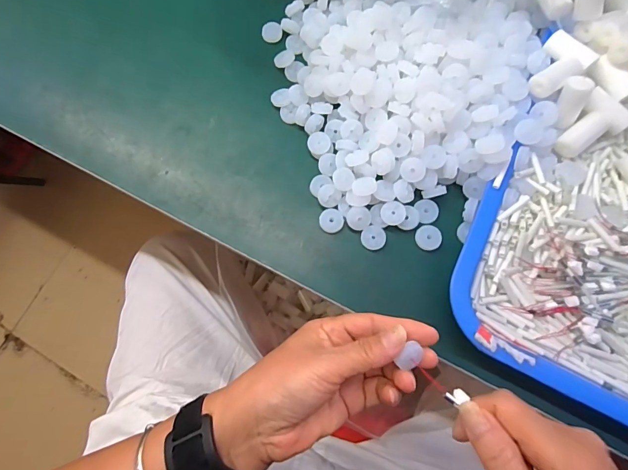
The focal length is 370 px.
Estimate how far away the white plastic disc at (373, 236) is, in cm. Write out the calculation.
Opposite edges: (373, 225), (373, 251)
True size: about 2.3 cm
Size in the image = 251 - 225 = 26 px
Depth = focal length * true size / size in the image = 370 * 2.3 / 26 = 32.7 cm
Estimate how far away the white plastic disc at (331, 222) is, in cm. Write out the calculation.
Opposite edges: (331, 208), (331, 234)
True size: about 2.3 cm
Size in the image = 234 - 208 = 26 px
Depth = focal length * true size / size in the image = 370 * 2.3 / 26 = 32.7 cm
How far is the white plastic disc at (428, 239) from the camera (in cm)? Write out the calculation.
Opposite edges: (414, 238), (442, 238)
True size: about 2.4 cm
Size in the image = 442 - 414 = 28 px
Depth = focal length * true size / size in the image = 370 * 2.4 / 28 = 31.7 cm
